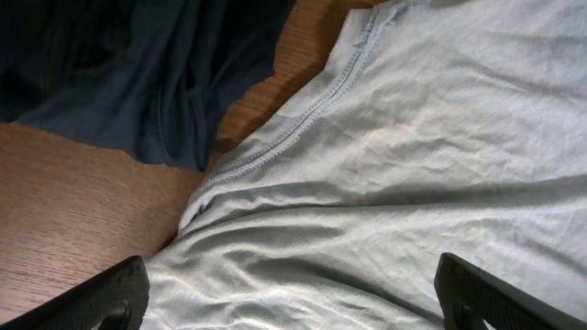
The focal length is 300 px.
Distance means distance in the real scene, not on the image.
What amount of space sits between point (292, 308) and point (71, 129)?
183 mm

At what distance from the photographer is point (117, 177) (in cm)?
19.2

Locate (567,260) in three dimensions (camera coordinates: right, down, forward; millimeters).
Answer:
(209, 73, 225)

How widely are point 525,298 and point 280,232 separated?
0.503ft

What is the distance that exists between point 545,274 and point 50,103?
0.341m

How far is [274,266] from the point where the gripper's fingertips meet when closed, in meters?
0.120

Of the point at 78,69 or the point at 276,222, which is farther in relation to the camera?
the point at 276,222

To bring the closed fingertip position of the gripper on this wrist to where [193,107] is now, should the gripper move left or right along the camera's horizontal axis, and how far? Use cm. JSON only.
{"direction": "left", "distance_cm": 5.2}

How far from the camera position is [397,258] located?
217 millimetres

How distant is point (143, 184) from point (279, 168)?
0.090m

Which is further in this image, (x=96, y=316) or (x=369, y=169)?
(x=369, y=169)

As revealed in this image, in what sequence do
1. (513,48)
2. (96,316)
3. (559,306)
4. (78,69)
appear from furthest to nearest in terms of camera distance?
(559,306)
(513,48)
(78,69)
(96,316)

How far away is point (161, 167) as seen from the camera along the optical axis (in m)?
0.191

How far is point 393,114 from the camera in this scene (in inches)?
7.42

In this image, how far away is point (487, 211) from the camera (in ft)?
0.691

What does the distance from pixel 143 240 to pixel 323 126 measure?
145 mm

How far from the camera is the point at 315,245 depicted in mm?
207

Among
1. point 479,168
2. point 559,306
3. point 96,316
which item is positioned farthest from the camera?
point 559,306

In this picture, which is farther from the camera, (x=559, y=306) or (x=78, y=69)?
(x=559, y=306)

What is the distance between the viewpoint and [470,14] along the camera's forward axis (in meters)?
0.174

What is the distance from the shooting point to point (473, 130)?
0.637 feet

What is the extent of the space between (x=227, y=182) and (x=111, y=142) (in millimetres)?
68

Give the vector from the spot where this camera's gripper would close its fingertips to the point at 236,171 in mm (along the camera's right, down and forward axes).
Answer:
(-36, -30, 93)

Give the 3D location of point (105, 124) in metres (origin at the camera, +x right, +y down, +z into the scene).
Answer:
(-0.096, -0.021, 0.151)

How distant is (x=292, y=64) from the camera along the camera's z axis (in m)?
0.178

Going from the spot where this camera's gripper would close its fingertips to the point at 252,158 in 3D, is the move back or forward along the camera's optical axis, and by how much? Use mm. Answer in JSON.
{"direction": "forward", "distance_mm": 94}

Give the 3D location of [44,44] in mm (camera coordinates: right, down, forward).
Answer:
(-101, -49, 119)
